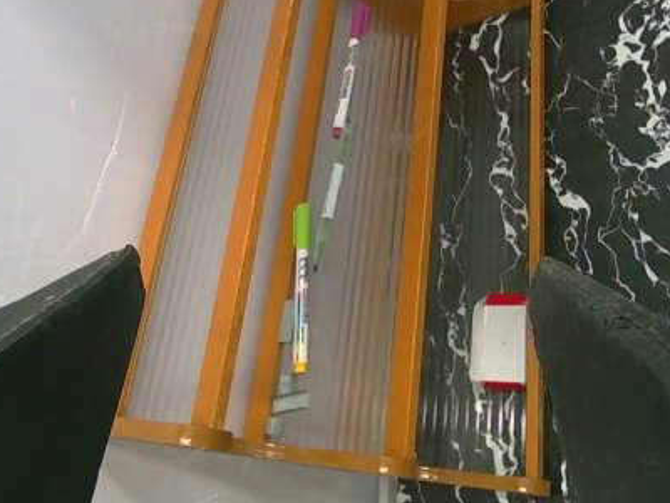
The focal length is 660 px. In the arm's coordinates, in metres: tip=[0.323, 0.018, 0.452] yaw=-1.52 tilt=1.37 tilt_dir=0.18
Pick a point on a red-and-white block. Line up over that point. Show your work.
Red-and-white block: pixel (498, 322)
Spot straight below the gripper: (658, 438)
Offset right in the image: about -0.106 m
Offset up in the image: about 0.097 m
Image right, in the arm's axes = (cos(yaw), sin(yaw)) = (cos(-1.52), sin(-1.52)) = (0.051, -0.999)
Image up, in the arm's axes = (-sin(yaw), cos(yaw)) = (0.999, 0.051)
Move = offset right * image right + offset up * image up = -0.106 * (0.051, -0.999) + 0.097 * (0.999, 0.051) = (0.091, 0.111) m
Goal = tip + move = (0.323, 0.018) + (0.091, 0.111) = (0.414, 0.129) m
Length of the move = sqrt(0.091^2 + 0.111^2) = 0.144 m
Already lined up (within 0.02 m)? 0.144 >= 0.02, so no
